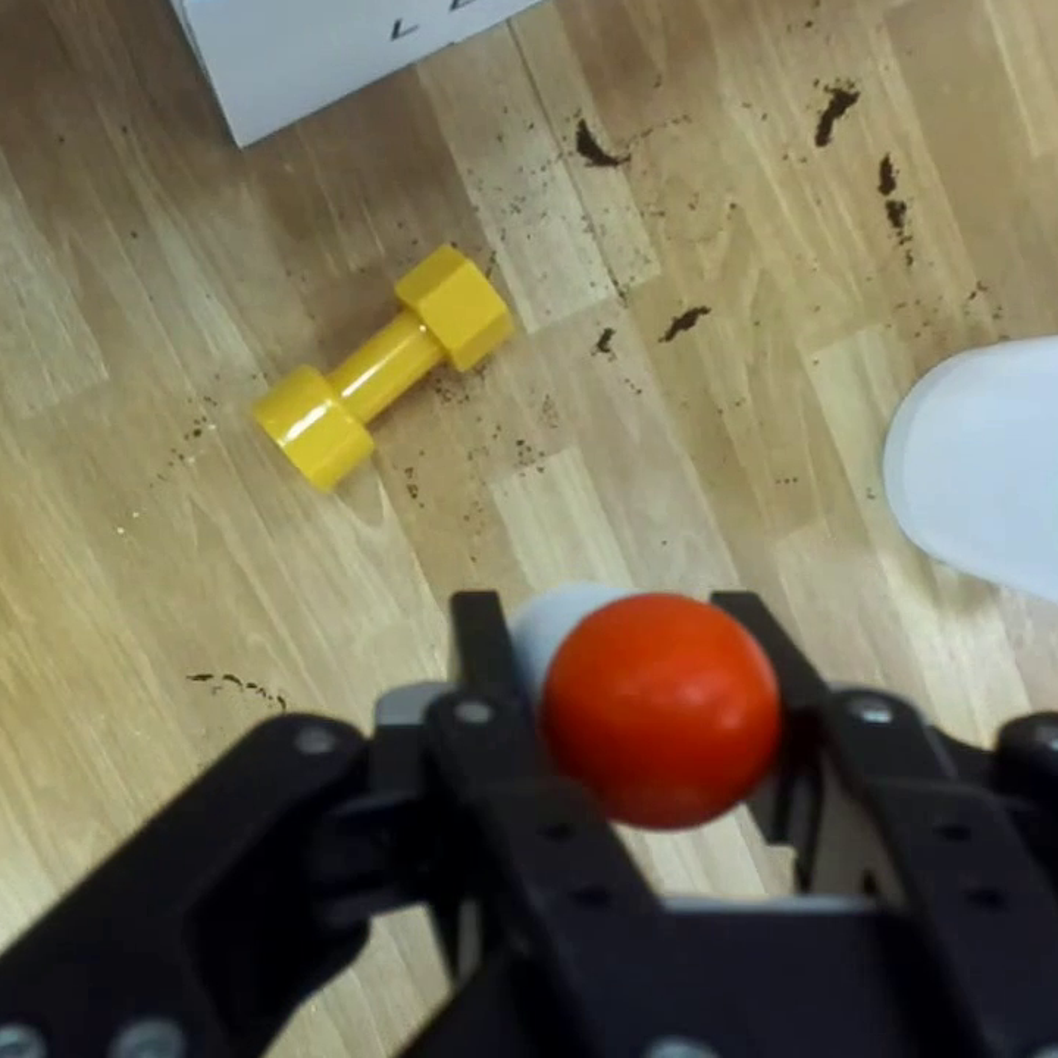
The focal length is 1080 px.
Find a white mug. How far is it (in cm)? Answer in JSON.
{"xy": [1011, 465], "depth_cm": 25.2}
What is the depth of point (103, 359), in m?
0.291
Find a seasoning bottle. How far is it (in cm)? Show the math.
Pixel: (659, 711)
Edges: (618, 588), (703, 823)
Span in pixels = √((703 - 618)² + (823 - 588)²) = 250 px
True span ≈ 3.2 cm
Distance from the camera = focal length × true span / span in pixels = 1080 × 3.2 / 250 = 13.8 cm
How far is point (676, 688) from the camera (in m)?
0.130
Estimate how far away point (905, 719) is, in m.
0.125
